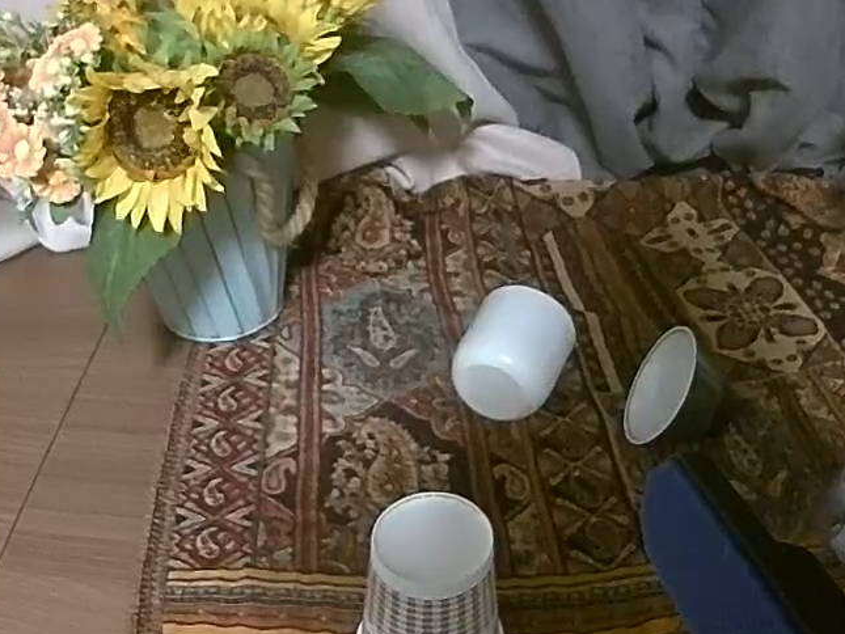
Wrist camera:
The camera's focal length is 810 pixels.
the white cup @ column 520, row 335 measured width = 62 mm
